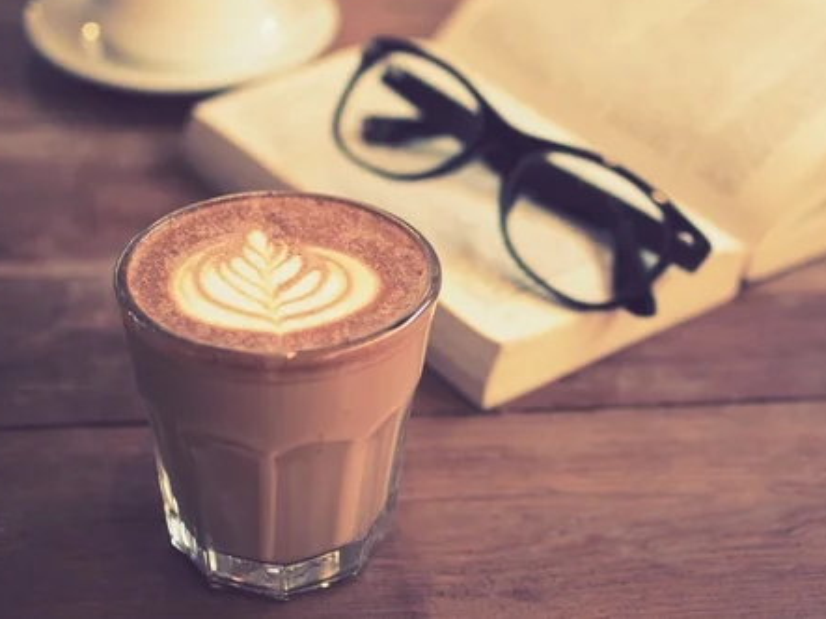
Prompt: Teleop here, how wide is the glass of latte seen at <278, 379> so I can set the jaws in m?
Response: 0.075 m

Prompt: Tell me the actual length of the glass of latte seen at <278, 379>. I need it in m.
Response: 0.107 m

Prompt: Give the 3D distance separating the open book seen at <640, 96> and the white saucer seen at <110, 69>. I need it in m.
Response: 0.197 m

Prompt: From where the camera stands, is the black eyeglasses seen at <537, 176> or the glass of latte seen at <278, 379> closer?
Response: the glass of latte

